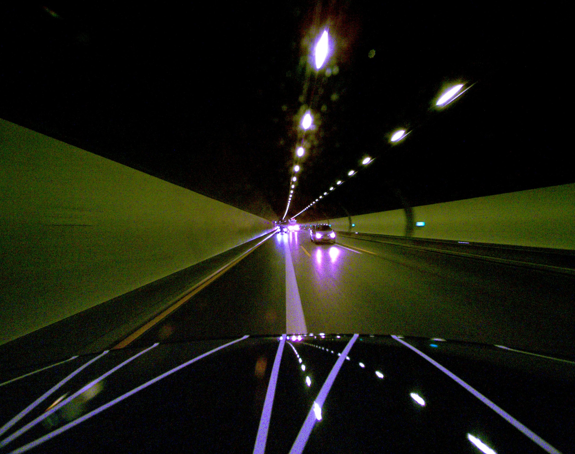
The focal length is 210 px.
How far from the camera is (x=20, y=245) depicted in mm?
3108

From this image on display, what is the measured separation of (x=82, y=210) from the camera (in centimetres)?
413

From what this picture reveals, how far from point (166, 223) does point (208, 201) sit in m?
3.60

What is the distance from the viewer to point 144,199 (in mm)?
5899

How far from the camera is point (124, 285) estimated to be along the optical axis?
4.85 m

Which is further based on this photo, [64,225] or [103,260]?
[103,260]

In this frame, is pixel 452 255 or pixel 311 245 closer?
pixel 452 255

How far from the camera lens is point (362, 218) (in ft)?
116

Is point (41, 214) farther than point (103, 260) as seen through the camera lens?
No

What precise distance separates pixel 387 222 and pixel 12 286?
95.8 ft

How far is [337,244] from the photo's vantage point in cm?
1635

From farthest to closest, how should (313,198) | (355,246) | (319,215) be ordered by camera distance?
(319,215), (313,198), (355,246)

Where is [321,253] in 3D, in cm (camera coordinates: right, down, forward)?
(188, 148, 1170)

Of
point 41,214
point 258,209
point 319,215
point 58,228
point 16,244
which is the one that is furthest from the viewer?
point 319,215

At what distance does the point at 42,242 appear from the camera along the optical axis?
341 centimetres

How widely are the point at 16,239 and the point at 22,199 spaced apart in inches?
24.0

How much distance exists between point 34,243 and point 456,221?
21112mm

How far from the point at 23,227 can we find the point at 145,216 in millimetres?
2856

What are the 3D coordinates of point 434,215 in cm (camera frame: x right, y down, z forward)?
(1268, -100, 1858)

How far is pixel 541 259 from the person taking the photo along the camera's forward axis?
20.5ft

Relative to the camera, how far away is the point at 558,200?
10.1m

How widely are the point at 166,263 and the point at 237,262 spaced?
3.75 meters

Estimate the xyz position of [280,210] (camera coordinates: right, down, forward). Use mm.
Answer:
(-2287, -5111, 67345)
